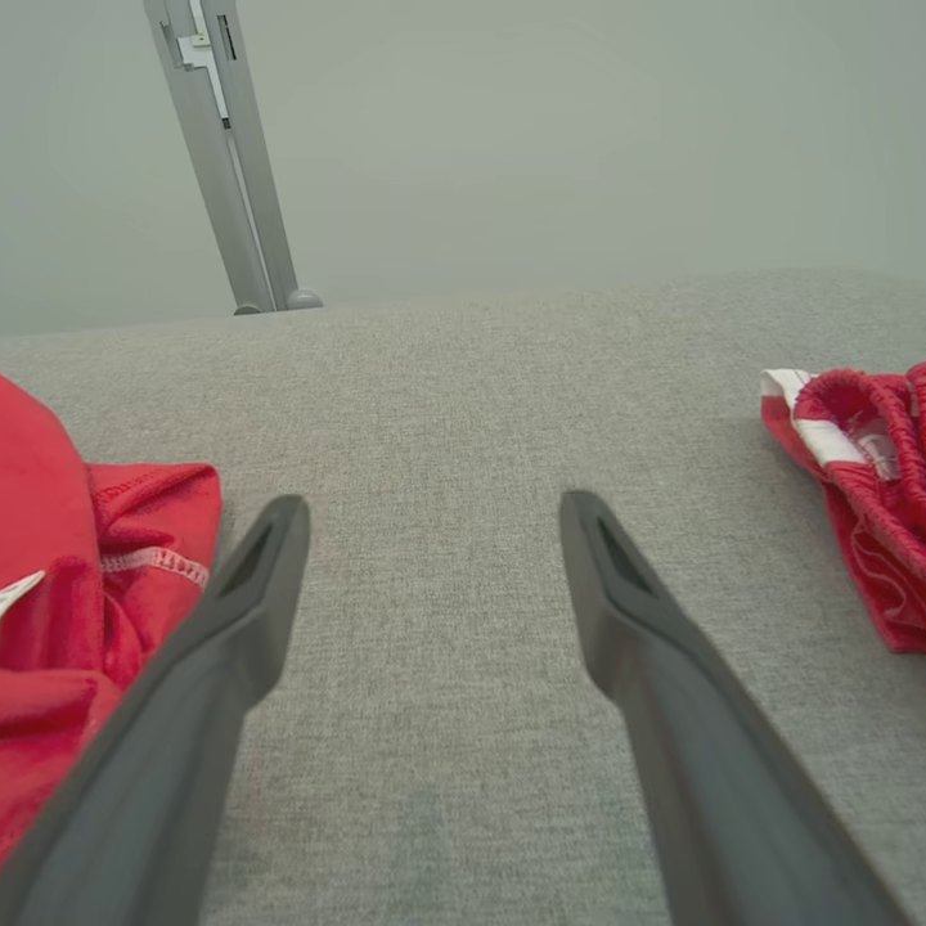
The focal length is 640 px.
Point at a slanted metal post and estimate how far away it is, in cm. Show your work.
Pixel: (225, 156)
Opposite edges: (192, 164), (265, 143)
Apparent size = √((265 − 192)² + (164 − 143)²) = 76 px
True size ≈ 7.4 cm
Depth = focal length × true size / apparent size = 640 × 7.4 / 76 = 62.3 cm
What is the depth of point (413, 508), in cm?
23.5
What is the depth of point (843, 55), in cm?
54.9
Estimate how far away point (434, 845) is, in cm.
15.2
